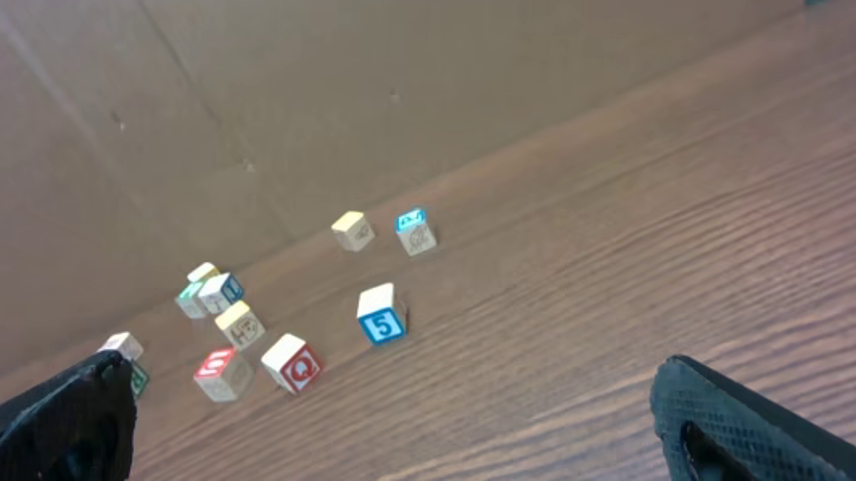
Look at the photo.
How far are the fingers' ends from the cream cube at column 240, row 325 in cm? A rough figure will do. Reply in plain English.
43 centimetres.
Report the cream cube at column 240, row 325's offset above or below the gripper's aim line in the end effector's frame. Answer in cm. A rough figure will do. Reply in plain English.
Shift 25 centimetres down.
